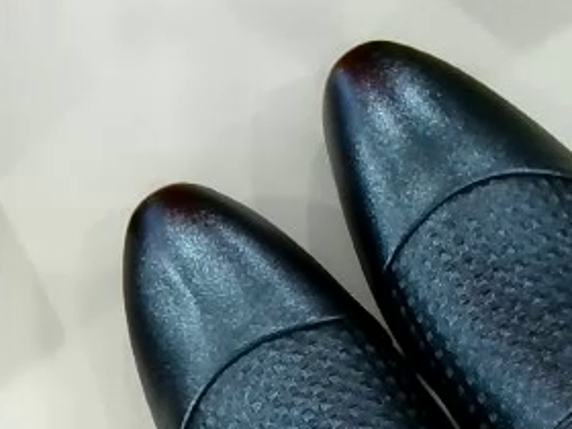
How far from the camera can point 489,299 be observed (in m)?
0.191

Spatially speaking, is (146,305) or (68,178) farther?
(68,178)

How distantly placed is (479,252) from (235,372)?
2.98 inches

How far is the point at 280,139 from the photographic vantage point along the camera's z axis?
0.265 meters

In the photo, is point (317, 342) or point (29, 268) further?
point (29, 268)

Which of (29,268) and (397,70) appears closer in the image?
(397,70)

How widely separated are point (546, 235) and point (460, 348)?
0.040 m

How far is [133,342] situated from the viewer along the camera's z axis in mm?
232

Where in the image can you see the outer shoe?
(280, 403)

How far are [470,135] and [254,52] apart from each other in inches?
3.75

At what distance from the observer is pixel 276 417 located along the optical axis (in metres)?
0.195

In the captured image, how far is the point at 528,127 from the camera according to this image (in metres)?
0.223

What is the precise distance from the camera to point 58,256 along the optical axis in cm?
26.6

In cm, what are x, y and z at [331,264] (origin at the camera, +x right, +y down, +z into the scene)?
(1.6, 1.7, 25.5)

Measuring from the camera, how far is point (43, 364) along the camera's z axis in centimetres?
26.0

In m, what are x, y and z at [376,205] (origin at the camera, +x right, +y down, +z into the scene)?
(0.027, -0.003, 0.218)

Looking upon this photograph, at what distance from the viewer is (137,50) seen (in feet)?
0.911

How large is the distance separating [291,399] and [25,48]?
0.182 metres
